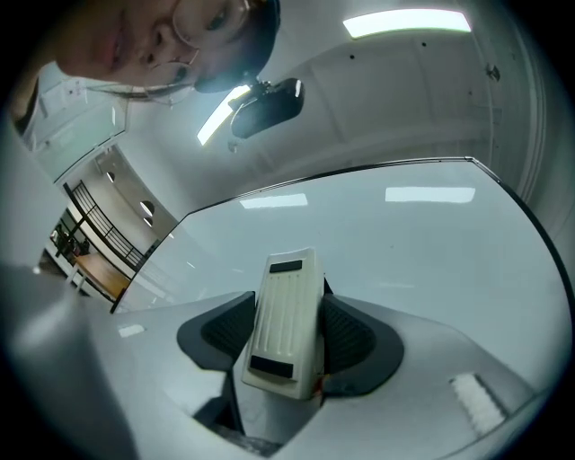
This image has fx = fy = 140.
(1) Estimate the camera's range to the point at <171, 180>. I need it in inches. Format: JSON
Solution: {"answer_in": 79.1}
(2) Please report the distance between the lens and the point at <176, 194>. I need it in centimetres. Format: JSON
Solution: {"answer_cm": 215.4}
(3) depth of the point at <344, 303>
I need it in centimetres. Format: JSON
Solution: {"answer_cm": 7.5}
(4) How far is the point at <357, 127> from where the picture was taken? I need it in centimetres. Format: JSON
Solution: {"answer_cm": 110.4}
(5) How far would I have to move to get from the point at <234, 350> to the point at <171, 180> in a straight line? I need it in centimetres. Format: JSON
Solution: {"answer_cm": 312.5}
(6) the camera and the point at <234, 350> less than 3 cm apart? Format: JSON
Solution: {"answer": false}
